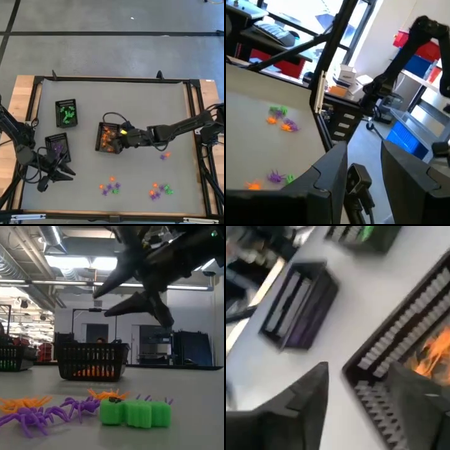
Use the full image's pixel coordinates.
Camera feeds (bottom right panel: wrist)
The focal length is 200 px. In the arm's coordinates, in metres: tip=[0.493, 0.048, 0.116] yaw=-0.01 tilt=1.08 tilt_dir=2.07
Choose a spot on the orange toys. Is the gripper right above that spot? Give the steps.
Orange toys: pixel (448, 342)
Going straight down, the gripper lands at: (437, 403)
Error right in the picture ≈ 0.023 m
Error up in the picture ≈ 0.051 m
Picture right, in the arm's axes = (cos(yaw), sin(yaw)) = (cos(-0.01), sin(-0.01)) = (1.000, -0.010)
Picture up, in the arm's axes = (-sin(yaw), cos(yaw)) = (0.010, 1.000)
Move = error right × picture right + error up × picture up = 0.023 × (1.000, -0.010) + 0.051 × (0.010, 1.000) = (0.024, 0.051) m
New position = tip + move = (0.493, 0.048) + (0.024, 0.051) = (0.517, 0.099) m
Distance to move = √(0.024² + 0.051²) = 0.056 m
Lined up (within 0.02 m)? 0.056 ≥ 0.02, so no
